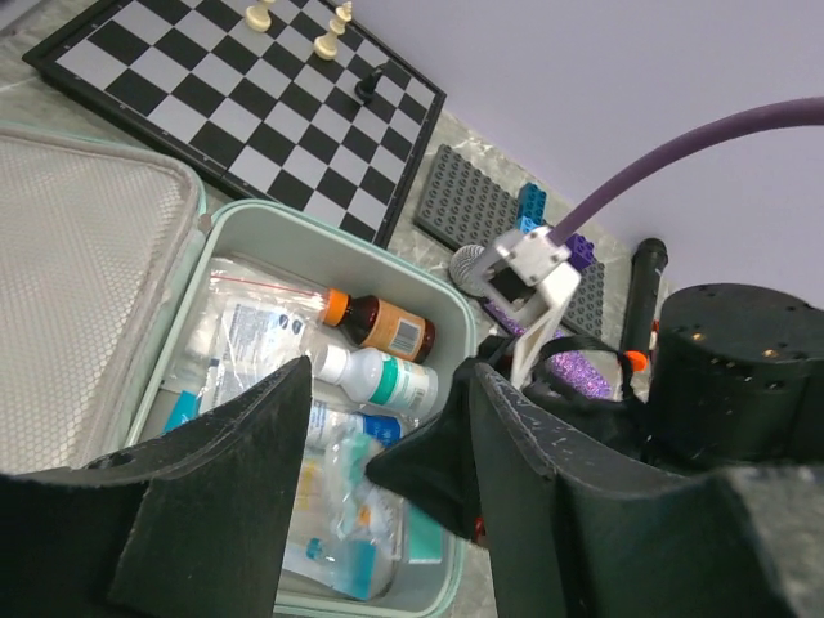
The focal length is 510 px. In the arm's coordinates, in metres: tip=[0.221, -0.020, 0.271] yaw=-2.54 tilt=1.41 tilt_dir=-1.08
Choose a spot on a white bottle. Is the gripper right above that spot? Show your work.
White bottle: pixel (370, 376)
Going straight down, the gripper lands at: (195, 482)
Offset right in the image: about 0.107 m
Offset up in the image: about 0.088 m
Image right, in the arm's axes = (cos(yaw), sin(yaw)) = (cos(-2.54), sin(-2.54)) = (-0.824, -0.566)
Image up, in the arm's axes = (-sin(yaw), cos(yaw)) = (0.566, -0.824)
Move = offset right * image right + offset up * image up = 0.107 * (-0.824, -0.566) + 0.088 * (0.566, -0.824) = (-0.038, -0.133) m
Target = tip + move = (0.221, -0.020) + (-0.038, -0.133) = (0.183, -0.153) m
Length of the move = sqrt((-0.038)^2 + (-0.133)^2) = 0.138 m
Lined up (within 0.02 m)? 0.138 >= 0.02, so no
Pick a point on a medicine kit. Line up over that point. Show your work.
Medicine kit: pixel (112, 250)
Going straight down, the gripper lands at: (195, 482)
Offset right in the image: about -0.086 m
Offset up in the image: about 0.116 m
Image right, in the arm's axes = (cos(yaw), sin(yaw)) = (cos(-2.54), sin(-2.54)) = (-0.824, -0.566)
Image up, in the arm's axes = (-sin(yaw), cos(yaw)) = (0.566, -0.824)
Move = offset right * image right + offset up * image up = -0.086 * (-0.824, -0.566) + 0.116 * (0.566, -0.824) = (0.137, -0.047) m
Target = tip + move = (0.221, -0.020) + (0.137, -0.047) = (0.358, -0.067) m
Length of the move = sqrt(0.137^2 + (-0.047)^2) = 0.145 m
Lined up before moving (within 0.02 m)? 0.145 >= 0.02, so no
